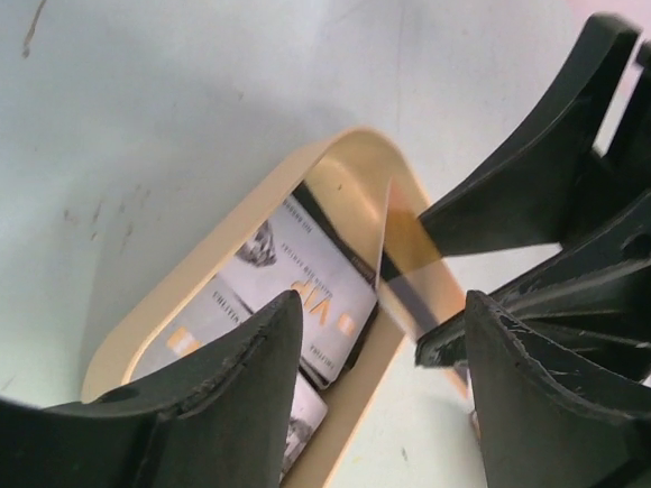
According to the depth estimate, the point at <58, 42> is 194 millimeters from the camera.
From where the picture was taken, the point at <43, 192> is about 186 millimeters away.
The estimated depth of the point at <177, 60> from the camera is 225 millimeters.
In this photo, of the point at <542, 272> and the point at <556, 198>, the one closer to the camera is the point at <542, 272>.
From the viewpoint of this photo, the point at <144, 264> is 207 millimeters away.
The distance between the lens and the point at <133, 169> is 208 millimeters.
